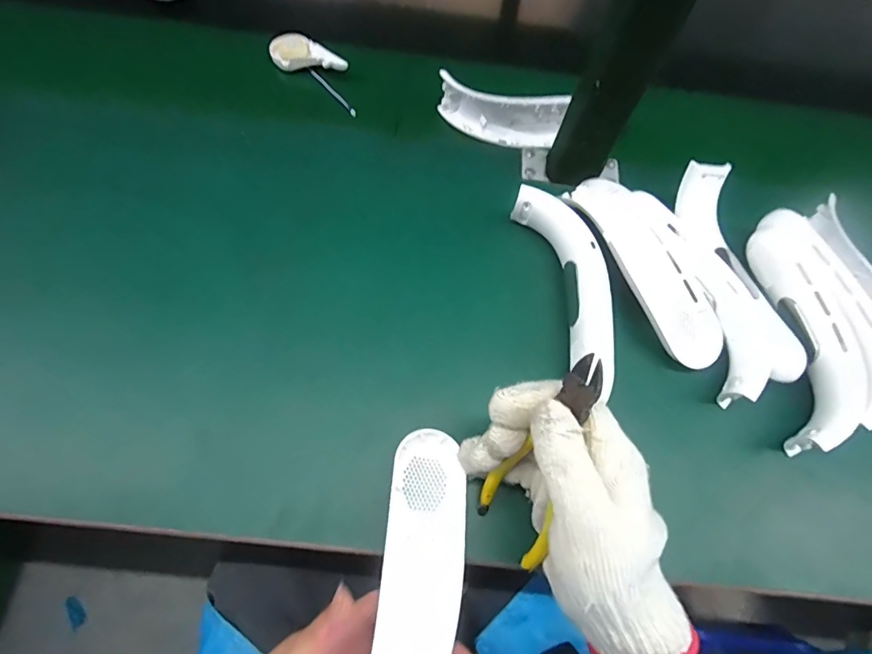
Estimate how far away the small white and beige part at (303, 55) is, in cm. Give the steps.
Edge pixels: (272, 62), (346, 61)
Physical size ≈ 8.0 cm
Size in the image = √((346 - 272)² + (62 - 61)²) = 74 px
Focal length ≈ 460 px
Depth = focal length · physical size / size in the image = 460 · 8.0 / 74 = 49.7 cm
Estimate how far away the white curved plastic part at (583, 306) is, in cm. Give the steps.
Edge pixels: (521, 183), (607, 401)
Physical size ≈ 19.6 cm
Size in the image = √((607 - 521)² + (401 - 183)²) = 234 px
Depth = focal length · physical size / size in the image = 460 · 19.6 / 234 = 38.5 cm
